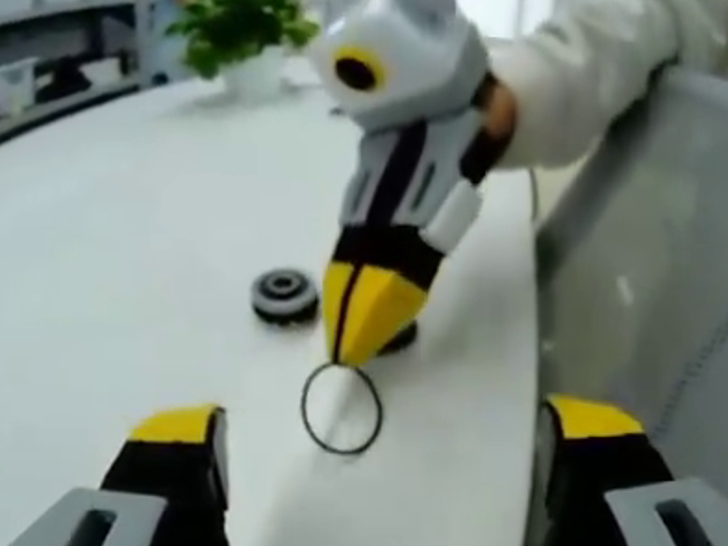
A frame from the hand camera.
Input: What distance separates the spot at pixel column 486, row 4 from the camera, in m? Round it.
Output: Close to 3.63 metres.
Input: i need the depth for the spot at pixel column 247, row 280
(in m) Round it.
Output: It's roughly 0.27 metres from the lens.
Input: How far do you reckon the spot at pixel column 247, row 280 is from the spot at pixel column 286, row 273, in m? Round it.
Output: Estimated: 0.04 metres.
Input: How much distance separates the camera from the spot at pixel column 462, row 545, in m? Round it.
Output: Approximately 0.13 metres.
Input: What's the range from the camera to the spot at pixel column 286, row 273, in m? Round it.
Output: About 0.25 metres.
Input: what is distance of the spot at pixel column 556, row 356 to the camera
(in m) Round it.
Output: 0.25 metres or so.
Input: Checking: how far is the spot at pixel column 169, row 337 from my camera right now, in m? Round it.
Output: It's 0.22 metres away.
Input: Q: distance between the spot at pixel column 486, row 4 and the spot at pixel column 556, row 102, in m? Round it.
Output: 4.72 metres
